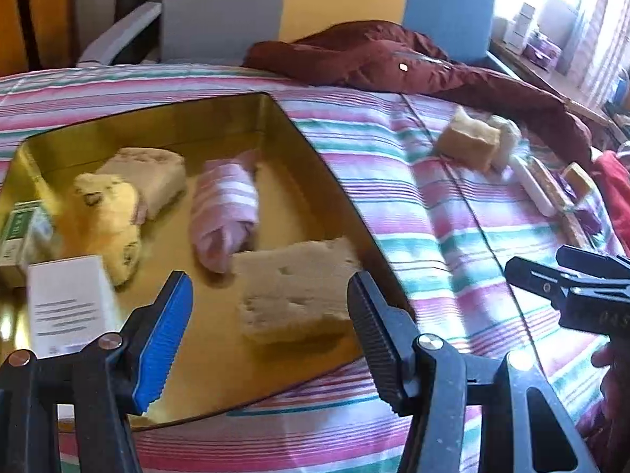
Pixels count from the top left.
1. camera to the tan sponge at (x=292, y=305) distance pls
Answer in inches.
7.1 inches
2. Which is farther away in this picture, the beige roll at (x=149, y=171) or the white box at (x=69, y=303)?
the beige roll
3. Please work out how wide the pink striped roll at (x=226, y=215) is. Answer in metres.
0.052 metres
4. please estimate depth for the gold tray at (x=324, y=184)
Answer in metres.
0.264 metres
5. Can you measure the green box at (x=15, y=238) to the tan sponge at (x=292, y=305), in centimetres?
21.4 centimetres
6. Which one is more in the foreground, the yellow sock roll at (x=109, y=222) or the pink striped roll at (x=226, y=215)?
the yellow sock roll
